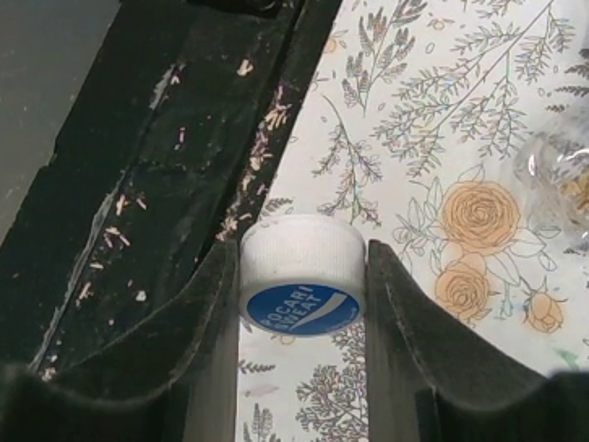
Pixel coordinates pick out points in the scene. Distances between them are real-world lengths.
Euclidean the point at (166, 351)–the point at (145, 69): 34.6 centimetres
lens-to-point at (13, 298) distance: 36.7 centimetres
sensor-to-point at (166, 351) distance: 8.7 centimetres
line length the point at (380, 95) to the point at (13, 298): 23.8 centimetres
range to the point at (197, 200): 37.1 centimetres
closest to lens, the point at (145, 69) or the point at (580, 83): The point at (580, 83)
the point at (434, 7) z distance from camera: 37.5 centimetres
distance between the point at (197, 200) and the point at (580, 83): 22.5 centimetres
